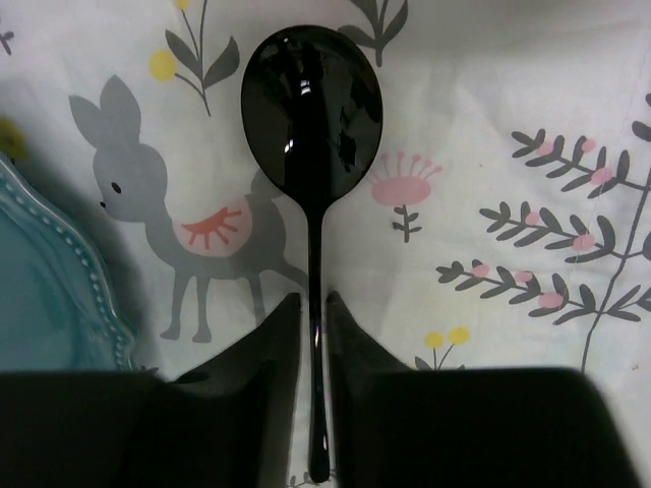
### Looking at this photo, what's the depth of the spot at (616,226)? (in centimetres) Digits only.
12.0

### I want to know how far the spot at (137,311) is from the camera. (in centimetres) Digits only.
16.0

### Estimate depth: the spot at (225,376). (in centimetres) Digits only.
7.3

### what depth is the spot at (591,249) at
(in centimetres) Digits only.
12.5

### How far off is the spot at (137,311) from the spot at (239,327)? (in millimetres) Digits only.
42

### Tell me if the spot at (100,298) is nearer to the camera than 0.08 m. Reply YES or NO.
NO

